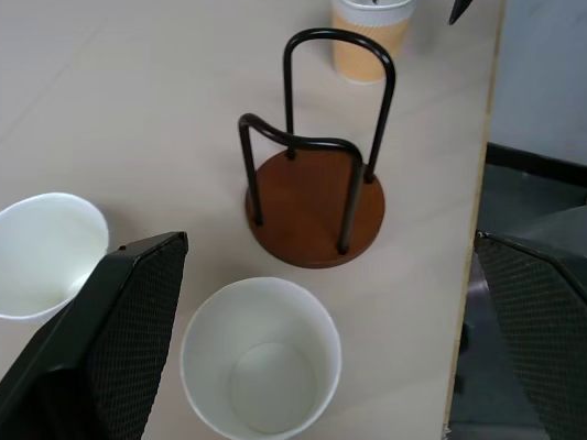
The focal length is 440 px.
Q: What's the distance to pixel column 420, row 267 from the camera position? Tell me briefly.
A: Looking through the camera, pixel column 420, row 267 is about 12.1 in away.
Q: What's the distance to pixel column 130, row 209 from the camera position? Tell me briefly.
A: Looking through the camera, pixel column 130, row 209 is about 13.3 in away.
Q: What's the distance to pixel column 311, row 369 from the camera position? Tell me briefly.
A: Looking through the camera, pixel column 311, row 369 is about 10.3 in away.
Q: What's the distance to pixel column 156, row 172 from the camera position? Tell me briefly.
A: Looking through the camera, pixel column 156, row 172 is about 14.0 in away.
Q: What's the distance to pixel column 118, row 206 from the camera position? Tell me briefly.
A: Looking through the camera, pixel column 118, row 206 is about 13.3 in away.
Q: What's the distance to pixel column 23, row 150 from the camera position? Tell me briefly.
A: Looking through the camera, pixel column 23, row 150 is about 14.6 in away.
